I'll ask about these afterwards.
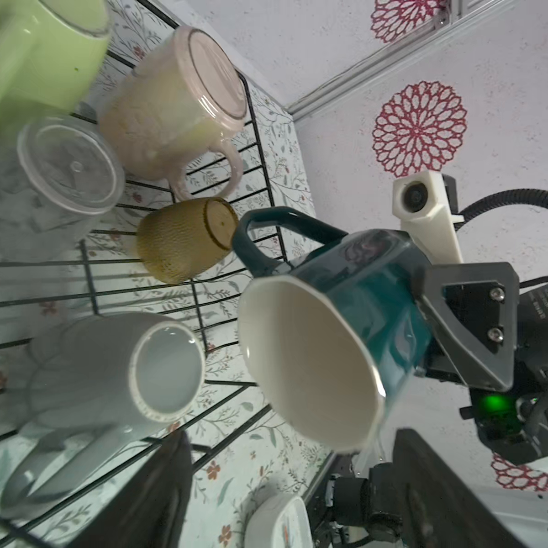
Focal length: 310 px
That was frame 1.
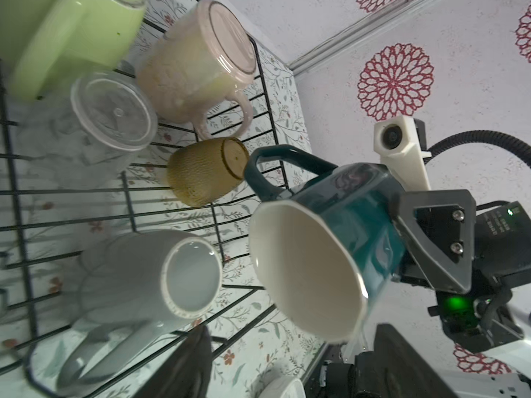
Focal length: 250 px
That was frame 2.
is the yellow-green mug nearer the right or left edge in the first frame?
Left.
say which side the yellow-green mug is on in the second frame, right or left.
Left.
